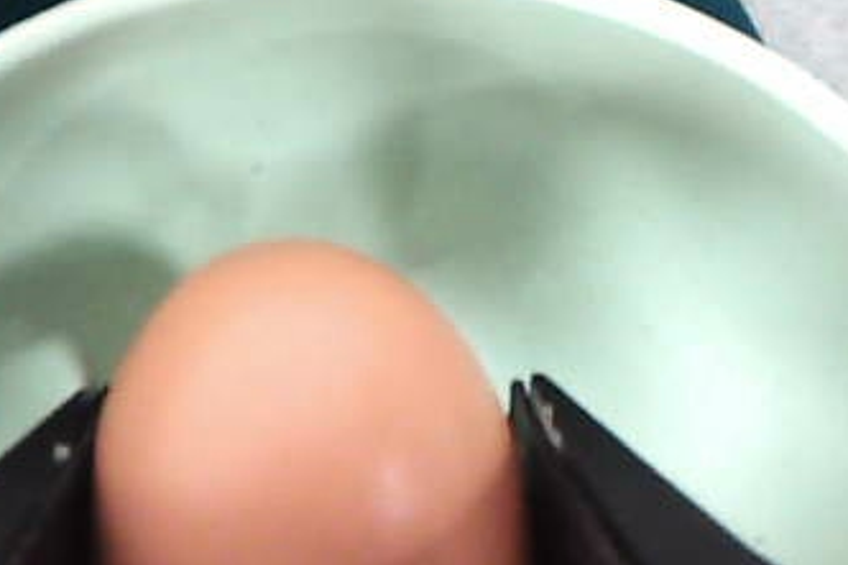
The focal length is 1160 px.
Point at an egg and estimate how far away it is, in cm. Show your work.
Location: (310, 499)
Endpoints: (95, 497), (519, 497)
Size in pixels = 519 - 95 = 424 px
Physical size ≈ 3.9 cm
Depth = focal length · physical size / size in pixels = 1160 · 3.9 / 424 = 10.7 cm
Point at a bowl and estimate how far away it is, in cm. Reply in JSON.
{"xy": [639, 205], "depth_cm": 12.7}
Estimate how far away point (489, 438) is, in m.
0.108
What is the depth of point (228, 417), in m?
0.100
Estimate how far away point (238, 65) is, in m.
0.114
